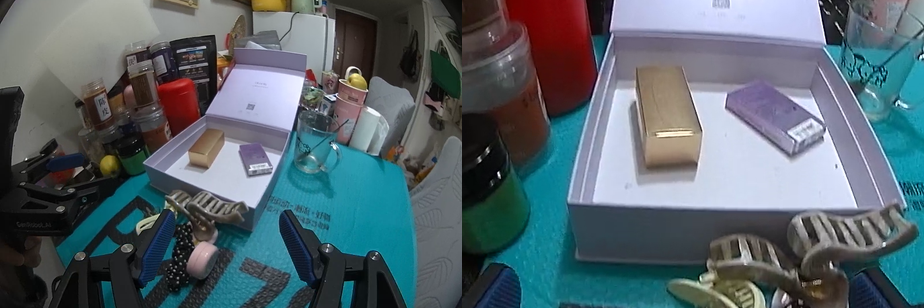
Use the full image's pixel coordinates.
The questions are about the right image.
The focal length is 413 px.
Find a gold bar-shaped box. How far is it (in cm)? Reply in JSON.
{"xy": [667, 126], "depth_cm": 31.9}
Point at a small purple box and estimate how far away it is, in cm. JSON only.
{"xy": [776, 117], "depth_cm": 37.0}
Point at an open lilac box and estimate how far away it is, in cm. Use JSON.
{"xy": [609, 227], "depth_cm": 24.8}
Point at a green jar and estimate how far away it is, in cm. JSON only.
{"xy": [474, 193], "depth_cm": 23.6}
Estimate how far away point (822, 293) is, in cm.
23.6
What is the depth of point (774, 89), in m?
0.40
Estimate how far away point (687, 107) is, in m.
0.34
